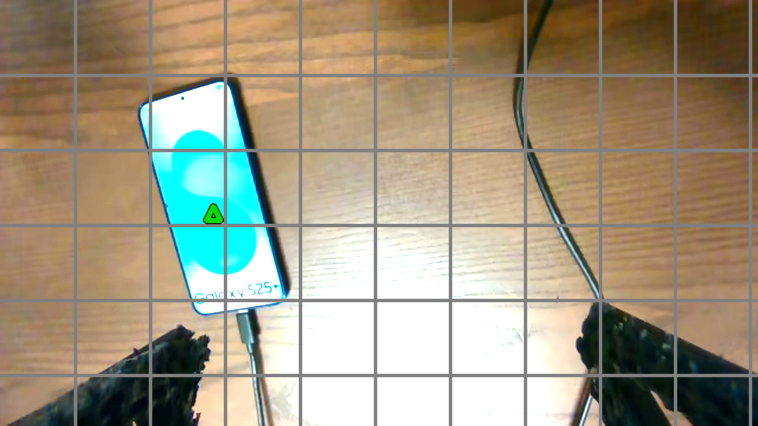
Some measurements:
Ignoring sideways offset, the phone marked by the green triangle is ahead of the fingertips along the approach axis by 0.17 metres.
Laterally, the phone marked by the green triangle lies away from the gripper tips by 0.11 metres left.
